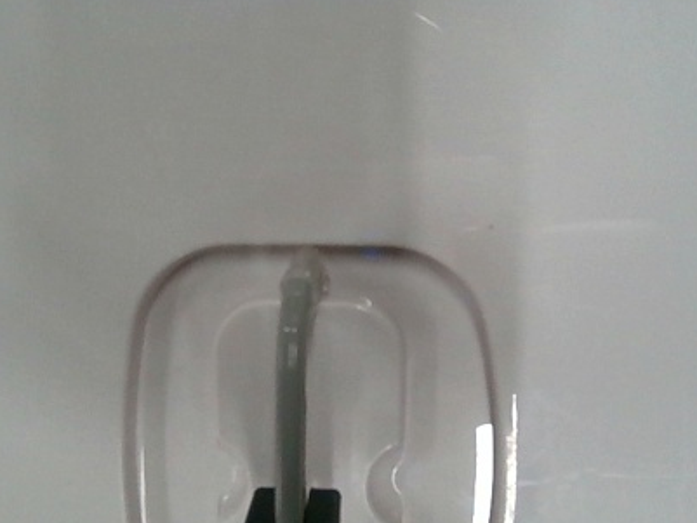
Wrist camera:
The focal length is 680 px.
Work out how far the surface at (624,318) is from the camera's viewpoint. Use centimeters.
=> Estimated at 16.5 cm.
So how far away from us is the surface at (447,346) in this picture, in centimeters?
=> The depth is 16.9 cm.
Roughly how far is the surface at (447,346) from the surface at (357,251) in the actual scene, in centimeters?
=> It comes to 3.3 cm.
